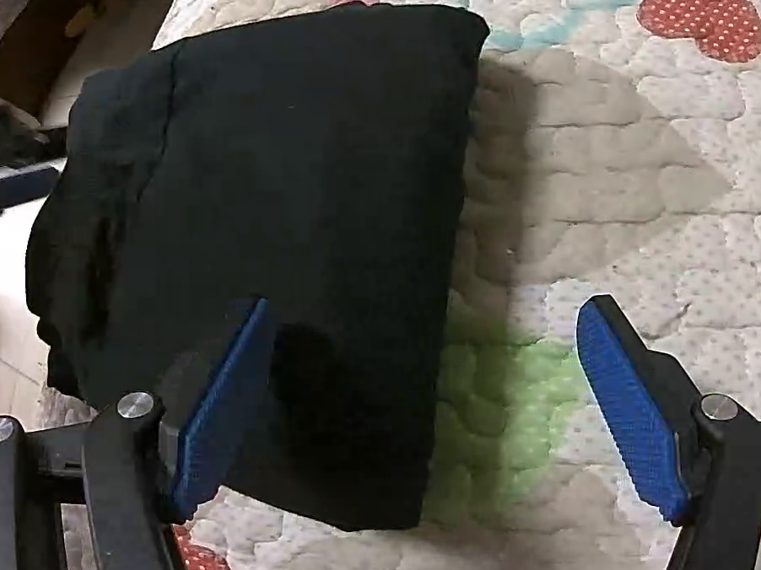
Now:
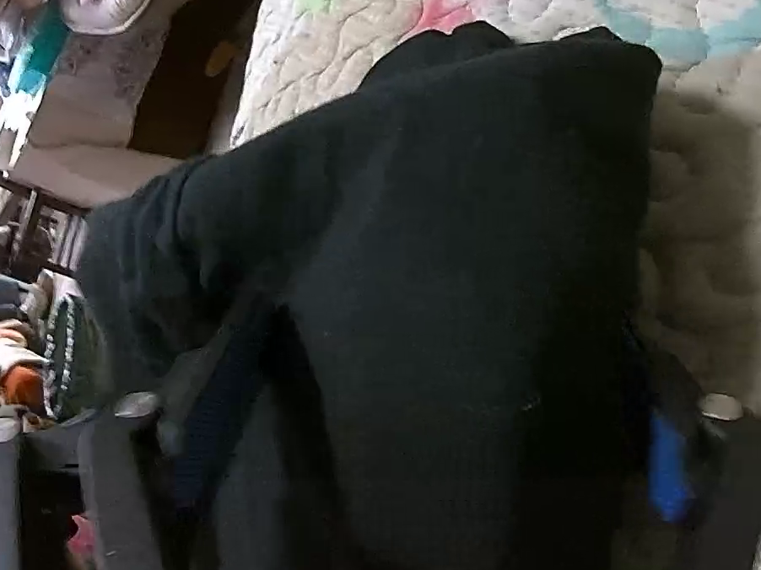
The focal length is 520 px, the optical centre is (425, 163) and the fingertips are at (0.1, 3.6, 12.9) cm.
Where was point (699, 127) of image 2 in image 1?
[508, 79]
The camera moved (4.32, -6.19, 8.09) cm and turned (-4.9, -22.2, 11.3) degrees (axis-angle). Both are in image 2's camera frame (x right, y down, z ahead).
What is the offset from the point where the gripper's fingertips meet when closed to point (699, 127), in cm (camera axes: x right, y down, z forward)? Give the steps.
Same point in image 1: (508, 79)
Lens distortion: noticeable, but triangulation still works here
With the camera's turn undone = (508, 79) rotated by (4.9, 22.2, -11.3) degrees = (716, -23)
Parallax in y = -23 − 127 = -150 px
Pixels from centre = -23 − 163 = -186 px
Depth = (focal length × move down − pixels from centre × move ahead) ÷ parallax = (520 × (-6.19) − (-186) × 8.09) ÷ (-150) = (-3218.8 − (-1504.74)) ÷ (-150) = -1714.06 ÷ (-150) = 11.4 cm
Right of the camera ≈ 6.6 cm
Down from the camera ≈ -0.9 cm
Offset = (right, down, depth) − fingertips = (6.6, -0.9, 11.4) − (0.1, 3.6, 12.9) = (6.5, -4.5, -1.5) cm
Between the fingers? no
